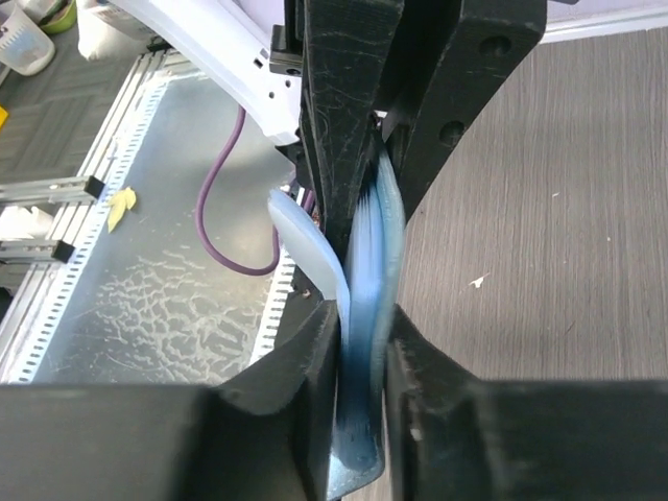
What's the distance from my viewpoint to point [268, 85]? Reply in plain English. Point [268, 85] is at a depth of 15.2 inches.
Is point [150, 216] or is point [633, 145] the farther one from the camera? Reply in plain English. Of the two, point [150, 216] and point [633, 145], the farther is point [150, 216].
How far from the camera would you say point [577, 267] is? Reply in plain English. The distance between the camera and point [577, 267] comes out to 16.0 inches.
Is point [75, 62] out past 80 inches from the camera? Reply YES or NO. YES.
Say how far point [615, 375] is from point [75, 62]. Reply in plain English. The Euclidean distance from point [615, 375] to point [75, 62] measures 135.8 inches.
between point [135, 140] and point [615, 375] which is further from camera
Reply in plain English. Of point [135, 140] and point [615, 375], the one farther from the camera is point [135, 140].
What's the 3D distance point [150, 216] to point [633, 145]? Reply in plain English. Point [150, 216] and point [633, 145] sit about 24.7 inches from each other.
